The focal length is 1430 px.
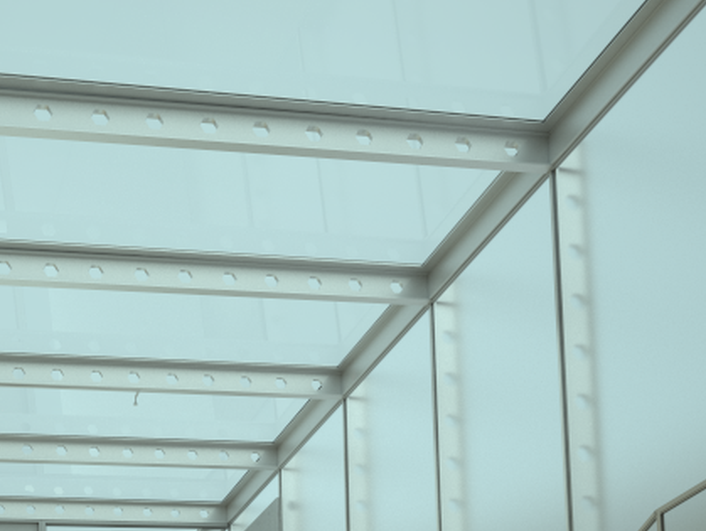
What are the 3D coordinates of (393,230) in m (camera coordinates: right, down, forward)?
(0.25, -0.20, 10.10)

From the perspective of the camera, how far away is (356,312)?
11.2 metres

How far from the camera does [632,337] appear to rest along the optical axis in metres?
7.95

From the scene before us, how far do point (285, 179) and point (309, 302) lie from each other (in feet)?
5.60

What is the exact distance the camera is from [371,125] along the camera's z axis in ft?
29.1

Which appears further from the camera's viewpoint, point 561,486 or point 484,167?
point 484,167

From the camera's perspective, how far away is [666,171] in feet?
26.2

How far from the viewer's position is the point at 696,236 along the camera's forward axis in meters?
7.58

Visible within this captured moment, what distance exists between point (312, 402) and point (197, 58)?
16.1ft

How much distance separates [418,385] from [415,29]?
9.95 ft

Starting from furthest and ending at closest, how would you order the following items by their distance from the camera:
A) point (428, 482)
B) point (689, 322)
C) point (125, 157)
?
point (428, 482) > point (125, 157) > point (689, 322)

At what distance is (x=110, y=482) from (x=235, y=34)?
6903mm

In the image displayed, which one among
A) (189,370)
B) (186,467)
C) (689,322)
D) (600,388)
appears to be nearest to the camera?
(689,322)

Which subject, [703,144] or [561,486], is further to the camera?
[561,486]

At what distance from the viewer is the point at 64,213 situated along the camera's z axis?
30.8ft

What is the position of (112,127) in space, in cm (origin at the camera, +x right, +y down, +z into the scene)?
(-129, -71, 829)

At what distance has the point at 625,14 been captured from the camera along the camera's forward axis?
838cm

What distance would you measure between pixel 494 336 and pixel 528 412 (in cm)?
76

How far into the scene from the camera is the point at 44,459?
12.7 metres

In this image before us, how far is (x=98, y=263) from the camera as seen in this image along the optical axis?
9847 mm

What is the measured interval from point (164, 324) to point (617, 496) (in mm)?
4299

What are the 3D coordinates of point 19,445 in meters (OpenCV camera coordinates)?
(-2.89, 1.43, 12.66)

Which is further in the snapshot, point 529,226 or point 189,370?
point 189,370
